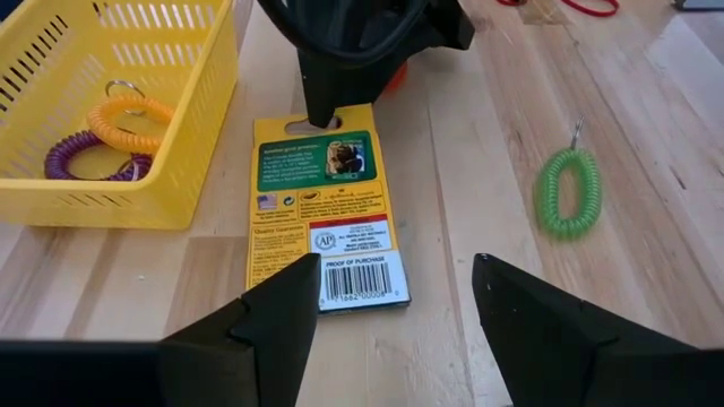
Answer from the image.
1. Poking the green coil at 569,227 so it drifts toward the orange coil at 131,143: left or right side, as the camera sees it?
right
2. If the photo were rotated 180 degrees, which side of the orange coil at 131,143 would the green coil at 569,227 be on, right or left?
left
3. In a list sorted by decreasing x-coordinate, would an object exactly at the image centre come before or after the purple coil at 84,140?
before
